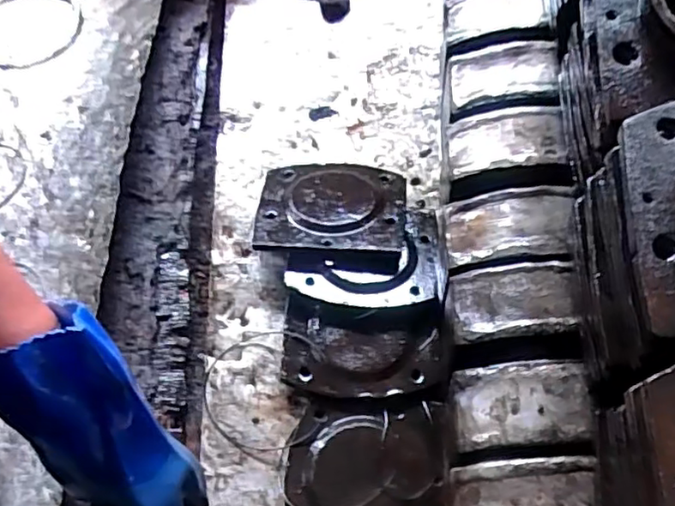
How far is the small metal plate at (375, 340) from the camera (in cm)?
61.8
